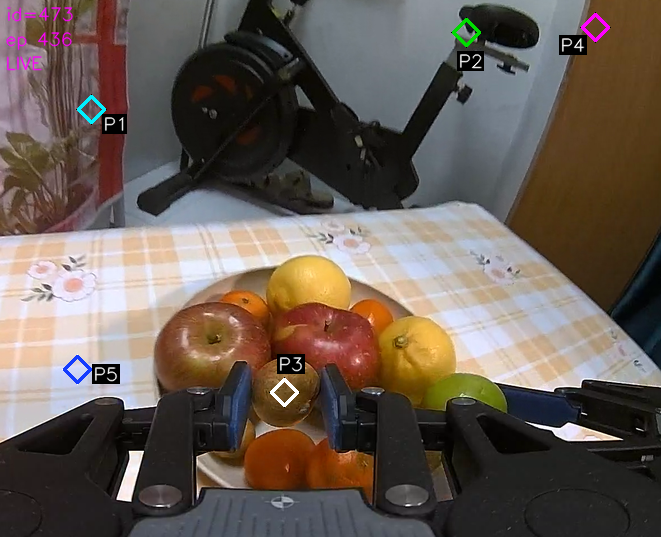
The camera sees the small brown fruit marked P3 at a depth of 0.14 m.
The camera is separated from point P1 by 0.71 m.
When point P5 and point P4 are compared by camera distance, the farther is point P4.
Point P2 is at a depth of 1.12 m.
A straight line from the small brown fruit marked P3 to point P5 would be 0.18 m long.
